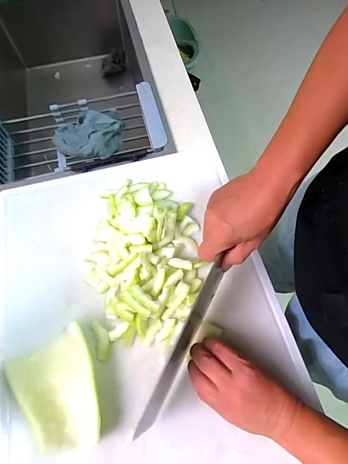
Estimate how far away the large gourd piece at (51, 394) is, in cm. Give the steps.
Opposite edges: (56, 338), (96, 443)
Physical span ≈ 13.9 cm
Apparent span = √((96 - 56)² + (443 - 338)²) = 112 px
Focal length ≈ 320 px
Distance from the camera = focal length · physical span / apparent span = 320 · 13.9 / 112 = 39.7 cm
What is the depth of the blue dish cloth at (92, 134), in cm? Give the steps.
Opposite edges: (53, 135), (122, 135)
Physical span ≈ 15.5 cm
Apparent span = 122 - 53 = 69 px
Distance from the camera = focal length · physical span / apparent span = 320 · 15.5 / 69 = 71.9 cm
